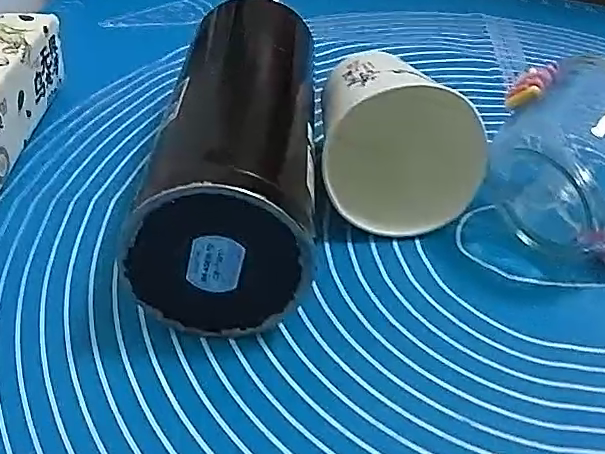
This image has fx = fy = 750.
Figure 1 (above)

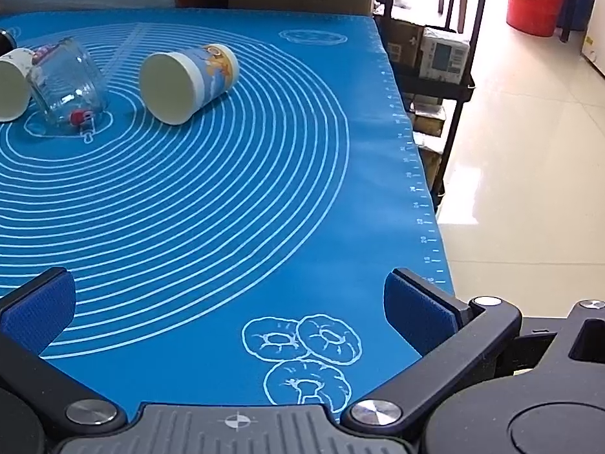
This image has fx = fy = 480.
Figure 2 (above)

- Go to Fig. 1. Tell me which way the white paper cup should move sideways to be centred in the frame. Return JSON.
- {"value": "left"}
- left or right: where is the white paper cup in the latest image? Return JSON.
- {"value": "left"}
